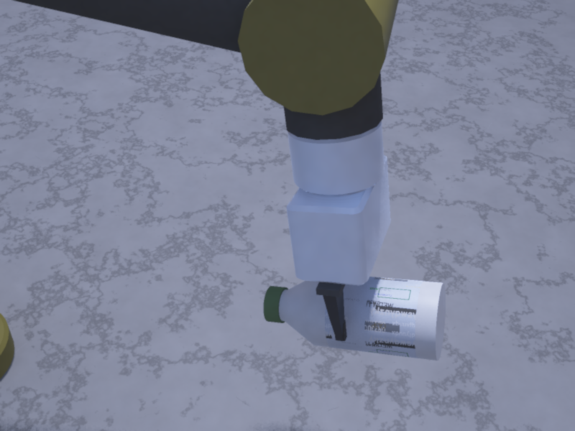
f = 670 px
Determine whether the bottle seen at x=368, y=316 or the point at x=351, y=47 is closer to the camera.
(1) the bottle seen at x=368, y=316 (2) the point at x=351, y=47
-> (2)
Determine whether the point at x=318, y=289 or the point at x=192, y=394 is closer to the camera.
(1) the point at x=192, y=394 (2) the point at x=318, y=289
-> (2)
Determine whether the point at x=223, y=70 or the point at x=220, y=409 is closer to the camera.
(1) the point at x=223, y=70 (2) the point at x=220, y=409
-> (2)
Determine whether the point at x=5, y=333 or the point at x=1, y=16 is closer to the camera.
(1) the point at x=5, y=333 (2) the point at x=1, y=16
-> (1)
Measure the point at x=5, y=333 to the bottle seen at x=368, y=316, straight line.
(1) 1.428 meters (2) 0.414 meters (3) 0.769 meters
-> (2)
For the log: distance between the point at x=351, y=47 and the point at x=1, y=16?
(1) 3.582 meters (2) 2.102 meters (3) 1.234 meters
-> (3)
